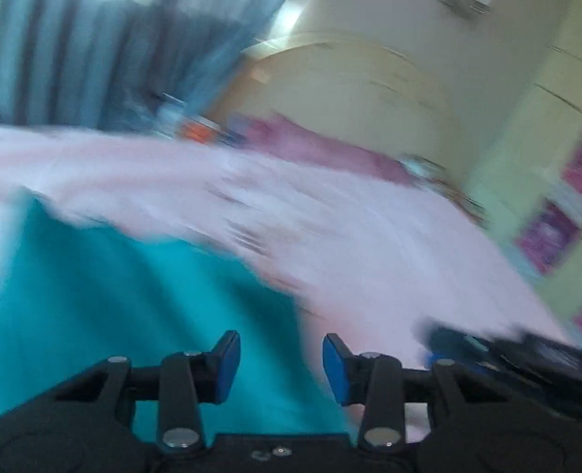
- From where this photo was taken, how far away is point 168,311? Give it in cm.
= 25.7
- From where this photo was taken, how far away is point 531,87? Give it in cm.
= 192.0
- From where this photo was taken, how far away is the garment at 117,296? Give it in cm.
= 24.2
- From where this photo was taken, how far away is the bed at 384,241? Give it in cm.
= 51.0
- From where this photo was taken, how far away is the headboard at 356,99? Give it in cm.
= 165.3
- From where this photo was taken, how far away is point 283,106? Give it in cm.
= 156.1
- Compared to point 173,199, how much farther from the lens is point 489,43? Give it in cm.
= 124.9
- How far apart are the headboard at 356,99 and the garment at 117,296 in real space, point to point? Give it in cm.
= 167.2
